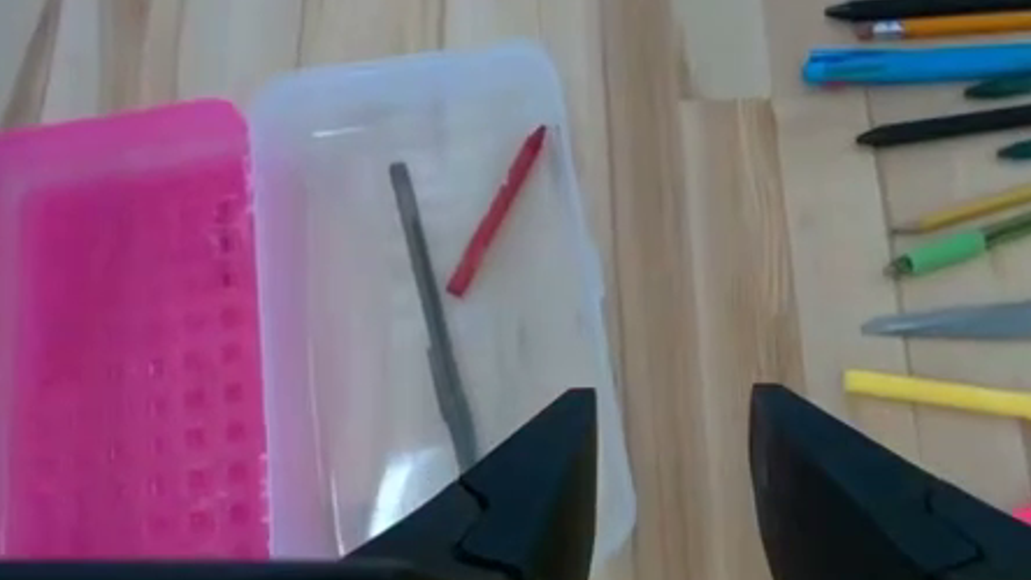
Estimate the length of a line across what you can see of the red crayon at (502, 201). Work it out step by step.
Real span ≈ 8.9 cm
Opposite edges: (453, 295), (544, 125)
Apparent span = √((544 - 453)² + (295 - 125)²) = 193 px
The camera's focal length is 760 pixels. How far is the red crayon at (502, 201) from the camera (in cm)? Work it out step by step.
Depth = focal length · real span / apparent span = 760 · 8.9 / 193 = 35.0 cm
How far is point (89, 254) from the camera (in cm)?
33.6
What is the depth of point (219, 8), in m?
0.376
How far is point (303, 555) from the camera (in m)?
0.281
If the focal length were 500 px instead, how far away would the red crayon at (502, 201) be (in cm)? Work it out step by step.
Depth = focal length · real span / apparent span = 500 · 8.9 / 193 = 23.1 cm
